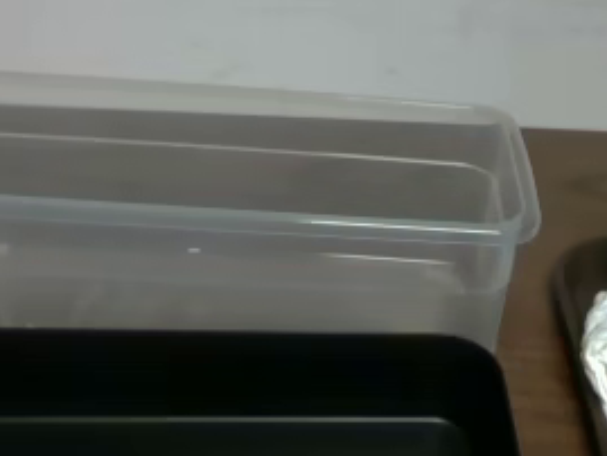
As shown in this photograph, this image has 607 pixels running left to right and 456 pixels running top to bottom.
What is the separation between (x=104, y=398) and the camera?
332 mm

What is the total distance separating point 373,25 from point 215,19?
121 millimetres

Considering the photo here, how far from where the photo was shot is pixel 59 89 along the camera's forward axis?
0.42m

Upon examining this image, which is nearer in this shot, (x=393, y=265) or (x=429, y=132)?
(x=393, y=265)

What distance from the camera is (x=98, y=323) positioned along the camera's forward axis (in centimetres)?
33.0

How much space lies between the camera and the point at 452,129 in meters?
0.39

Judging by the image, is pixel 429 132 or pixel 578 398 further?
pixel 429 132

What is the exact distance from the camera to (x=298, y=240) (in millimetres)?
294

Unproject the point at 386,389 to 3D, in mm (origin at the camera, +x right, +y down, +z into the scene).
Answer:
(37, 70, 317)

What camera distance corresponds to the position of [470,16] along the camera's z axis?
1.860ft

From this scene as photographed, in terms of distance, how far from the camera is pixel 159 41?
607mm

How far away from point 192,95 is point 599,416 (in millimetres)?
263

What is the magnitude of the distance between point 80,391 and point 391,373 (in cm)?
13.0

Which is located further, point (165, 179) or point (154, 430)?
point (165, 179)

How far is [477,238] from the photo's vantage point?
0.918 ft

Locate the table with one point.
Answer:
(578, 183)

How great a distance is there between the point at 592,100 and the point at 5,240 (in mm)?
465

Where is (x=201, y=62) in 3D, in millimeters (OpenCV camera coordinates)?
(-76, -131, 612)
